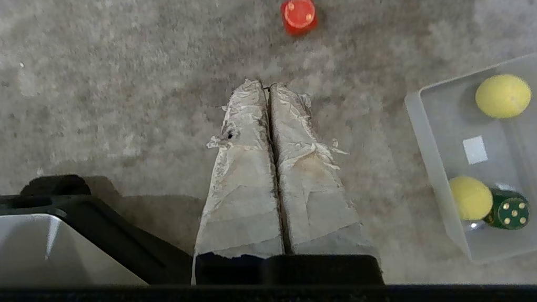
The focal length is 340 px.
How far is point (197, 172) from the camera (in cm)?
58.3
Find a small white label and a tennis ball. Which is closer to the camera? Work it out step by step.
Small white label: pixel (475, 148), depth ≈ 54.2 cm
Tennis ball: pixel (503, 92), depth ≈ 48.6 cm
Comparison: 48.6 < 54.2
Answer: tennis ball
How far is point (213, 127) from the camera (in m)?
0.579
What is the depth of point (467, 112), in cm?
54.3
